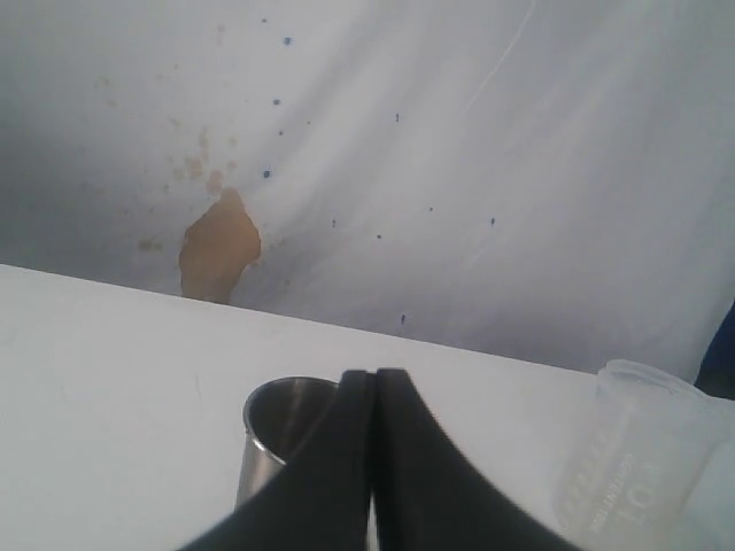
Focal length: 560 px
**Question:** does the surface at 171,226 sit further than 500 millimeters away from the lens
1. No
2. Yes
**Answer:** 2

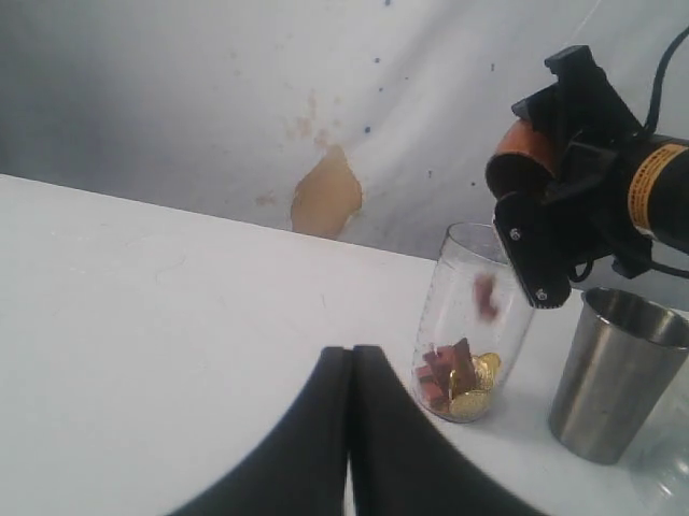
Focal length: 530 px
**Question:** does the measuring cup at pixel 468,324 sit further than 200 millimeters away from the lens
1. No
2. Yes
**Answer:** 2

